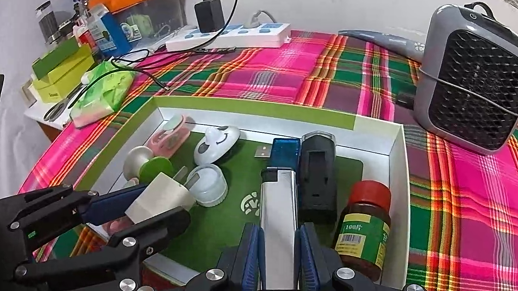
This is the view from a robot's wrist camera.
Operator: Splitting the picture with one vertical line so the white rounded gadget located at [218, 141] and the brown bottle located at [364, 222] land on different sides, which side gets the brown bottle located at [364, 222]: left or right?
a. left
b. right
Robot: b. right
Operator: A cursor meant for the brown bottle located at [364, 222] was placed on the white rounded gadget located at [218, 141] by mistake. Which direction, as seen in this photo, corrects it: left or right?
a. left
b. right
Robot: b. right
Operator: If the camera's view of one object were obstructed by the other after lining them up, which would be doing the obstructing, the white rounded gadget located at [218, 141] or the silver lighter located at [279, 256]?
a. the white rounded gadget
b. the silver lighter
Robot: b. the silver lighter
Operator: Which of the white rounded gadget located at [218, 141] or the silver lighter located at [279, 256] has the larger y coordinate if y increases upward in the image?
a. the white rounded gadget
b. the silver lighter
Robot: a. the white rounded gadget
